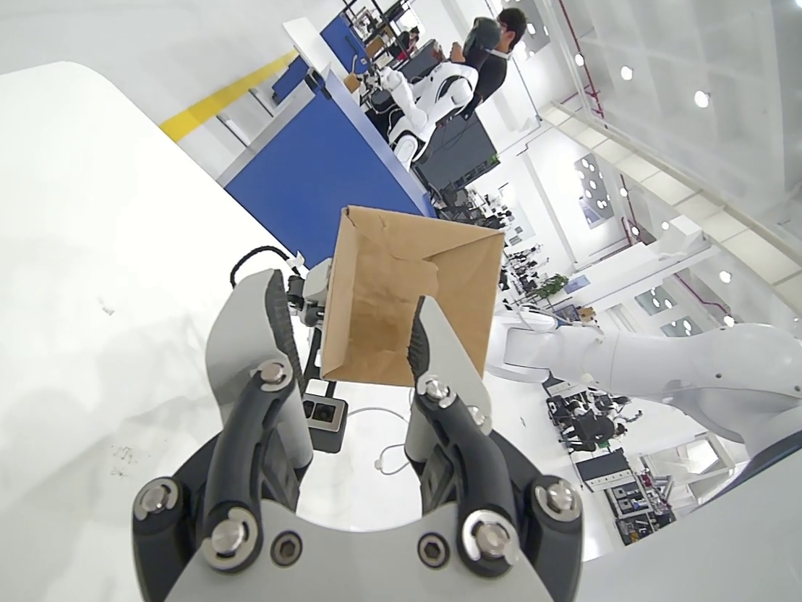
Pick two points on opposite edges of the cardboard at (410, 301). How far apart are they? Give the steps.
Real size ≈ 8.0 cm
Edge pixels: (398, 385), (423, 217)
Size in the image = √((423 - 398)² + (385 - 217)²) = 170 px
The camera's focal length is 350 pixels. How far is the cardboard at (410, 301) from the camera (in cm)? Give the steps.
Distance = focal length · real size / size in the image = 350 · 8.0 / 170 = 16.5 cm
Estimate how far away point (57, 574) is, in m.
0.205
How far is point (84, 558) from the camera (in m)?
0.222
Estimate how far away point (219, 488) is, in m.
0.065
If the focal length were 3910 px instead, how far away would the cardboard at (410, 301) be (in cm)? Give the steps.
Distance = focal length · real size / size in the image = 3910 · 8.0 / 170 = 184.0 cm
